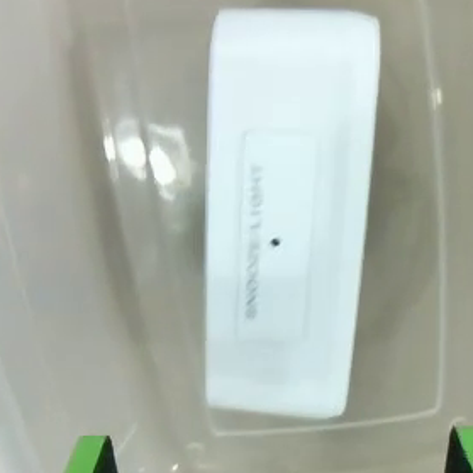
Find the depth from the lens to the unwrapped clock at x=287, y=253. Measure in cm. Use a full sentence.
The unwrapped clock at x=287, y=253 has a depth from the camera of 18.4 cm.

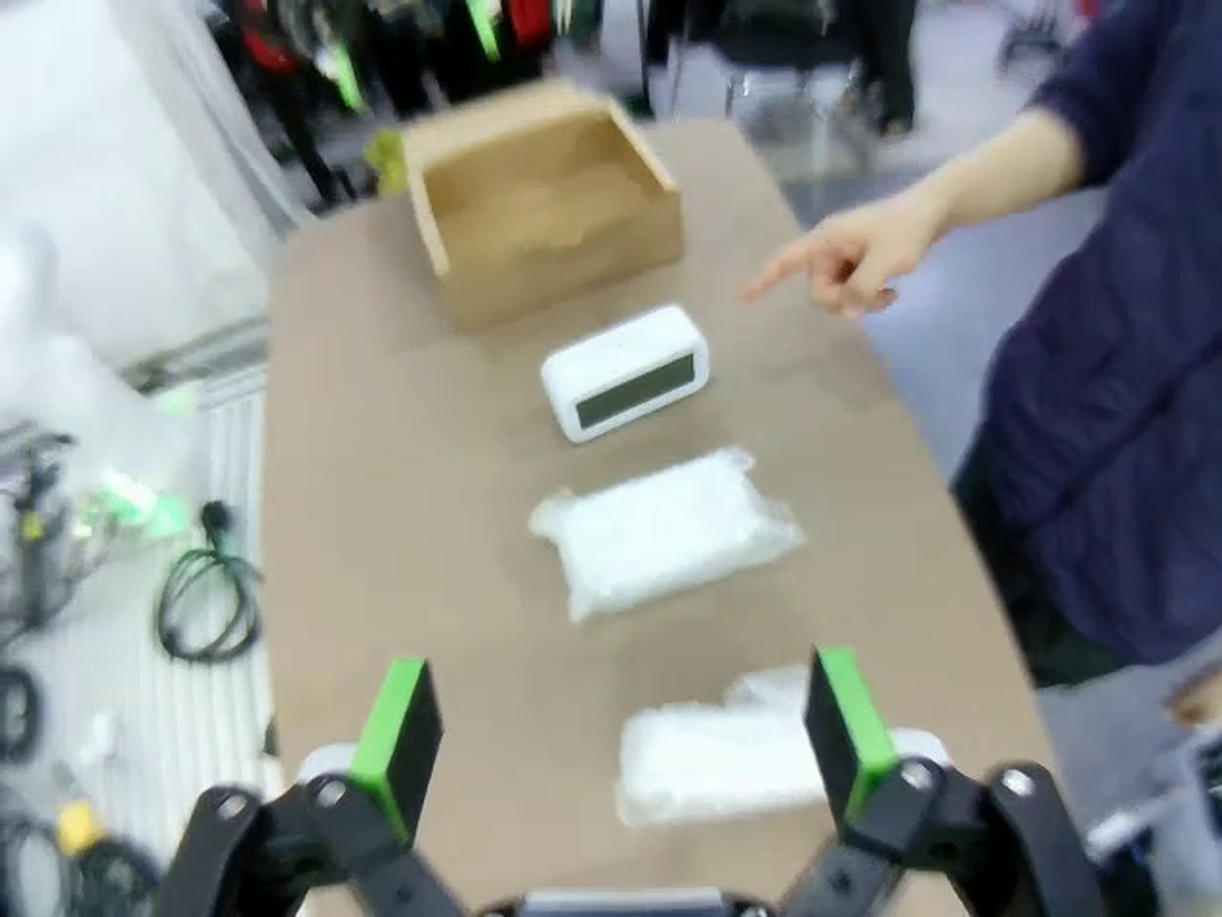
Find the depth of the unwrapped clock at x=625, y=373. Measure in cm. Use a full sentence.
The unwrapped clock at x=625, y=373 has a depth from the camera of 54.6 cm.

